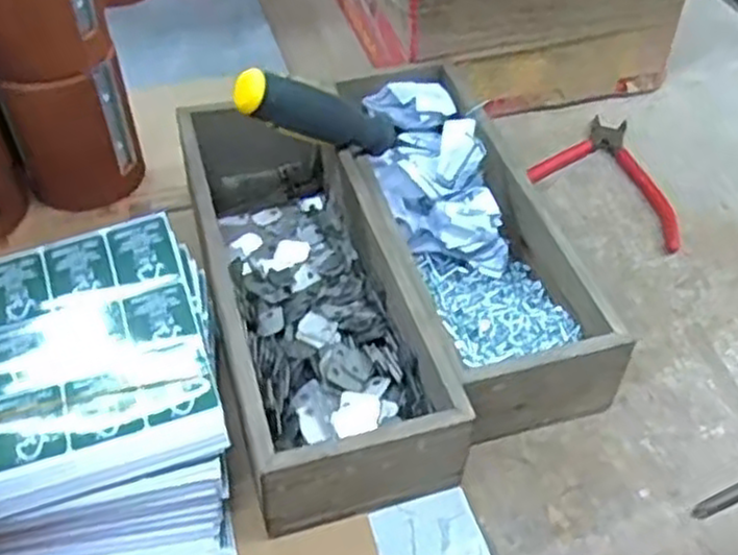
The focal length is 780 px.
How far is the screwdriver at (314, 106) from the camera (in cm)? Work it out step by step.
Edges: (233, 84), (394, 145)
Actual size across the view ≈ 10.4 cm
Size in the image = √((394 − 233)² + (145 − 84)²) = 172 px
Distance = focal length × actual size ÷ size in the image = 780 × 10.4 ÷ 172 = 47.2 cm
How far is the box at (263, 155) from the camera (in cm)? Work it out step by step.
Edges: (222, 105), (320, 524)
Actual size across the view ≈ 25.7 cm
Size in the image = √((320 − 222)² + (524 − 105)²) = 430 px
Distance = focal length × actual size ÷ size in the image = 780 × 25.7 ÷ 430 = 46.6 cm
